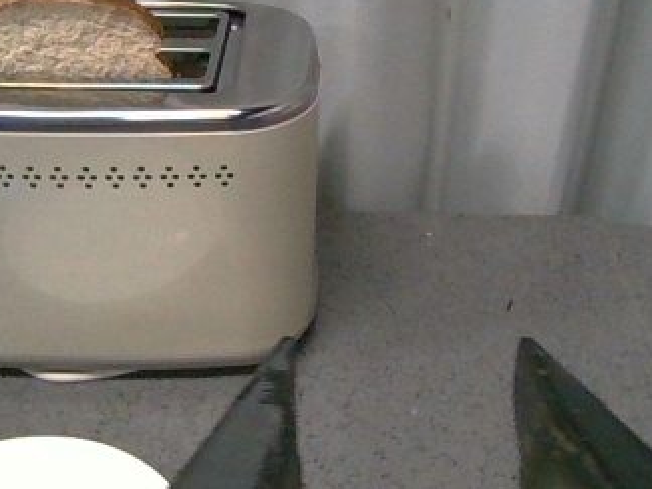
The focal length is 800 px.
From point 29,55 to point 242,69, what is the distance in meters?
0.108

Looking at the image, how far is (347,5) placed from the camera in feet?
1.834

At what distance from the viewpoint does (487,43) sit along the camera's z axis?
1.960 feet

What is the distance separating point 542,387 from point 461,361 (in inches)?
16.73

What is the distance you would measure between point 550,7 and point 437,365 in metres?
0.261

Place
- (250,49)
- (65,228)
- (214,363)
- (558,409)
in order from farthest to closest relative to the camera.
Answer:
(214,363) > (250,49) > (65,228) > (558,409)

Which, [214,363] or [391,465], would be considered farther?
[214,363]

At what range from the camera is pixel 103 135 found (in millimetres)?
379

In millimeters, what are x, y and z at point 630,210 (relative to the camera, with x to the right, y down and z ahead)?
(257, -29, 675)

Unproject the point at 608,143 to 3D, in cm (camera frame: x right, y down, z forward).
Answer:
(23.1, -8.3, 65.1)

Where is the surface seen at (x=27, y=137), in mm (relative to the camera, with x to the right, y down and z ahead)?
(-143, -51, 378)

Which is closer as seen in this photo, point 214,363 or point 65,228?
point 65,228

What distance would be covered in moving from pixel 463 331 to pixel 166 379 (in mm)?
191

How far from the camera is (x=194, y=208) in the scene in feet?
1.334

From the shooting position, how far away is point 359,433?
457 mm

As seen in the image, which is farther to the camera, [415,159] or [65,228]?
[415,159]

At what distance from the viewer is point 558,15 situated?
1.806 ft

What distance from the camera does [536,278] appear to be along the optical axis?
0.576 metres

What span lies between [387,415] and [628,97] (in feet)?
1.103

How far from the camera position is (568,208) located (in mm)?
673

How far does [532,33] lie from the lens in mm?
570

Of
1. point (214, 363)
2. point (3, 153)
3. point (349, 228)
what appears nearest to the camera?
point (3, 153)

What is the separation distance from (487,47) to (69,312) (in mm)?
359
